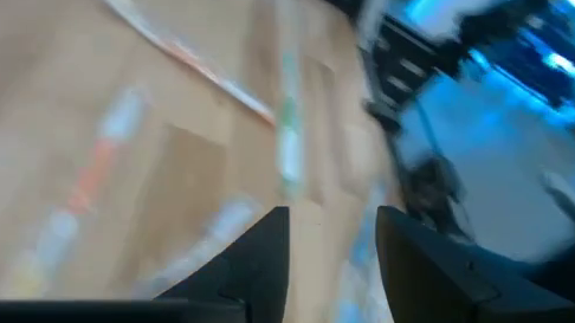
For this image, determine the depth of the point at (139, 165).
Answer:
24.8 centimeters
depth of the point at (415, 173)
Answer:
37.0 centimeters
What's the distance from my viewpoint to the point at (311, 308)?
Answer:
24.5 centimeters
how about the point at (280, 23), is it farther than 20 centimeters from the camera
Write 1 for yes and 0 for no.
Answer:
1
